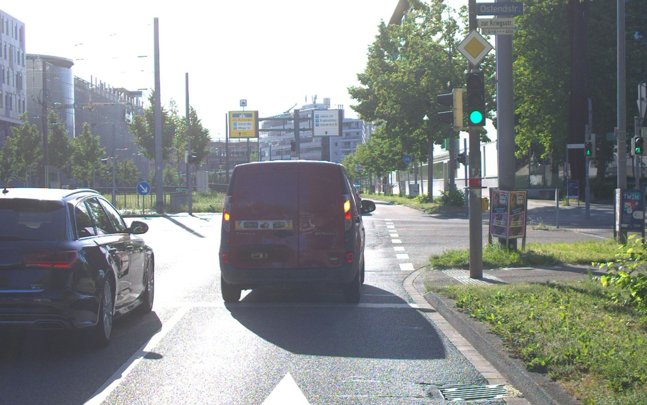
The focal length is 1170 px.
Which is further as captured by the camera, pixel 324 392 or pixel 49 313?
pixel 49 313

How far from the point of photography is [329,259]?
45.4 ft

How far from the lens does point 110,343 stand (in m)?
11.0

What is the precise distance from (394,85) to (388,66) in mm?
2012

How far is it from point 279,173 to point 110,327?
13.4 ft

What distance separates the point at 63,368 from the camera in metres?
9.58

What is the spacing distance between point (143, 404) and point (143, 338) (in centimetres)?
342

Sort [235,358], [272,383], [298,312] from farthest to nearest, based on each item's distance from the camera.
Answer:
[298,312], [235,358], [272,383]

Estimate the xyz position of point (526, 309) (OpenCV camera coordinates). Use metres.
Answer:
(2.15, 1.12, 12.36)

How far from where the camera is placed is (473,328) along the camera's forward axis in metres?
11.5

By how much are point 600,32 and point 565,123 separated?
6076mm

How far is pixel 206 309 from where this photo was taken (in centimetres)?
1409

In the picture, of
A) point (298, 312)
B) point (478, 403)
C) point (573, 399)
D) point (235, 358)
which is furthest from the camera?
point (298, 312)

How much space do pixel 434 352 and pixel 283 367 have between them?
5.30ft

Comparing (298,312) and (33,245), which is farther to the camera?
(298,312)

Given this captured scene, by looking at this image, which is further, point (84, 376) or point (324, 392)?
point (84, 376)

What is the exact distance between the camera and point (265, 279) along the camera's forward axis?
13.8 m

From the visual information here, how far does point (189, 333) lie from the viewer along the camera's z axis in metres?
11.8

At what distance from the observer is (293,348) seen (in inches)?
423

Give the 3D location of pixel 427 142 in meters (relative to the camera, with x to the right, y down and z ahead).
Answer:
(6.90, -3.96, 77.72)

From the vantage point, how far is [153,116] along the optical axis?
2744 inches

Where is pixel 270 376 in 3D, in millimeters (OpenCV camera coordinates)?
(-416, 1344, 9108)

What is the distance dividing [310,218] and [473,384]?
17.3 ft
